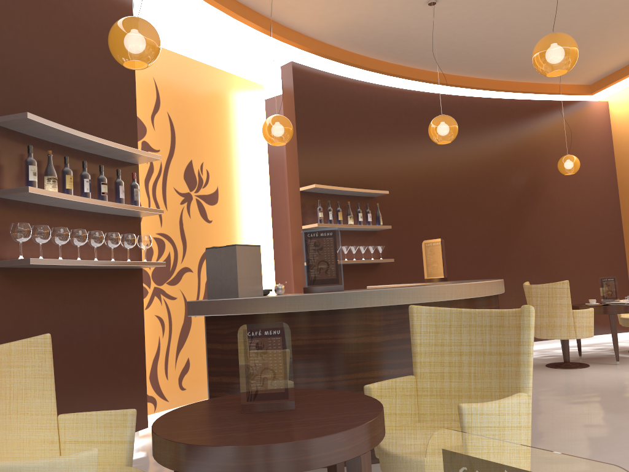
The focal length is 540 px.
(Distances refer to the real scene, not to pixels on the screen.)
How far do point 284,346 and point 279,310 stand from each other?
1104 millimetres

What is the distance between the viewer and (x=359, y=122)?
712 centimetres

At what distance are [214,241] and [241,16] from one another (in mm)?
2407

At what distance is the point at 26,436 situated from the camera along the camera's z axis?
2.18 m

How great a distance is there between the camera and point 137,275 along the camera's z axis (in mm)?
4418

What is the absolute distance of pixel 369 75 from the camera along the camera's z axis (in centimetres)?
729

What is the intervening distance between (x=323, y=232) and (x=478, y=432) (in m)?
1.76

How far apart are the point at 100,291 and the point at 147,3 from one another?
2803 mm

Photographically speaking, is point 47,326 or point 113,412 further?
point 47,326

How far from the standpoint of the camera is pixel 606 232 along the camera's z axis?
8.57 metres

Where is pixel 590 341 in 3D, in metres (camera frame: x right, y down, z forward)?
(4.27, 1.63, 8.43)

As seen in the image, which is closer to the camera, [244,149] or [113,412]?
[113,412]

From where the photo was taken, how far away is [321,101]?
22.1 feet

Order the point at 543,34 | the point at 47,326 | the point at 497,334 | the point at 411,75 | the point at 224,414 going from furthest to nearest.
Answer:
the point at 411,75 → the point at 543,34 → the point at 47,326 → the point at 497,334 → the point at 224,414

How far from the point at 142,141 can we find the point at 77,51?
154 centimetres

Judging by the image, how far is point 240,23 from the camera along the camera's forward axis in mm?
5622

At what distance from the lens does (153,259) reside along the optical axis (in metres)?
5.50

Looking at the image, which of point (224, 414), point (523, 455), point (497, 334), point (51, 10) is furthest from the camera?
point (51, 10)

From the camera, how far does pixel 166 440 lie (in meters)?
1.79

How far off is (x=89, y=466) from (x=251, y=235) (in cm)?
503

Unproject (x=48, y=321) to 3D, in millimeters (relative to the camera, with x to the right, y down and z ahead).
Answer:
(-1746, 563, 3580)

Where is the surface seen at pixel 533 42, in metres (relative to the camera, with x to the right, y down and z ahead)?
(2.75, -2.43, 6.84)

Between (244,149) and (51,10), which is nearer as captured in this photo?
(51,10)
